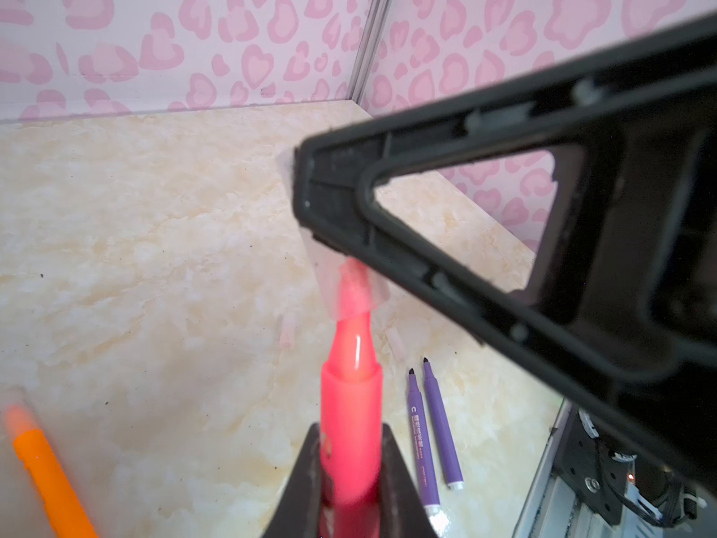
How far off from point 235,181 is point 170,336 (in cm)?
24.8

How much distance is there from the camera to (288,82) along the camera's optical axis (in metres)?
0.67

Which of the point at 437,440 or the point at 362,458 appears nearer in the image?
the point at 362,458

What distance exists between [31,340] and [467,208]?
0.66 meters

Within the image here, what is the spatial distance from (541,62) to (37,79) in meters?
0.80

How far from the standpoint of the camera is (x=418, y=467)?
28.8cm

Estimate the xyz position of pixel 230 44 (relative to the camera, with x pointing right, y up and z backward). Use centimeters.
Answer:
(-23.3, 38.1, -53.7)

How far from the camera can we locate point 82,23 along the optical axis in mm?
392

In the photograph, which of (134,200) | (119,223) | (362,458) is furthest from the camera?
(134,200)

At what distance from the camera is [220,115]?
0.55 meters

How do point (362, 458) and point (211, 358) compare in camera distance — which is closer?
point (362, 458)

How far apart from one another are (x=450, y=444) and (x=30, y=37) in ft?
2.22

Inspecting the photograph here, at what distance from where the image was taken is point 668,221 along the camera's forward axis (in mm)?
47

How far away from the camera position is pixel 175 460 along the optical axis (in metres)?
0.23

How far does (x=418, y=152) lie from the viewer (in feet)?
0.18

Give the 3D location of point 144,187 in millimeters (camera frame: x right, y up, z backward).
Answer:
(-281, 100, -385)

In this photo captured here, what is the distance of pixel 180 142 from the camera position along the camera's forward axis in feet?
1.52

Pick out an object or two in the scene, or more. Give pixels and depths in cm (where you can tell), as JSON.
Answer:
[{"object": "pink-red pen", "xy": [350, 409], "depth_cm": 6.7}, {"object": "clear pen cap", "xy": [355, 290]}]
